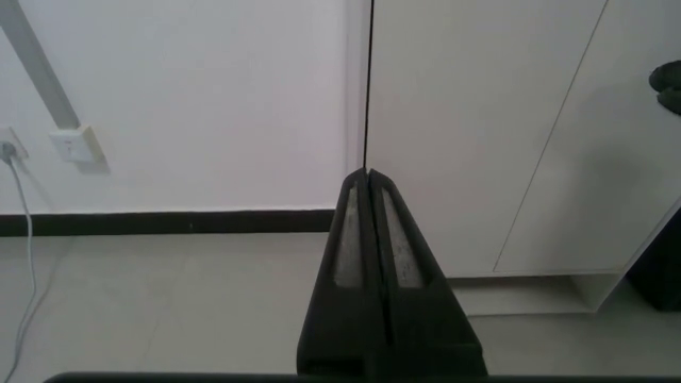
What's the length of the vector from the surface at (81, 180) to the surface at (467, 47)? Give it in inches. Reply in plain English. I get 27.9 in.
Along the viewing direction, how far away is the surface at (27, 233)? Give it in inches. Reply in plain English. Roughly 27.8 in.
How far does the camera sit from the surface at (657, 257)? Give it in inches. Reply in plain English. It's 25.0 in away.
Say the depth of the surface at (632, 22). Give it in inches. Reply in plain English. 13.5 in.
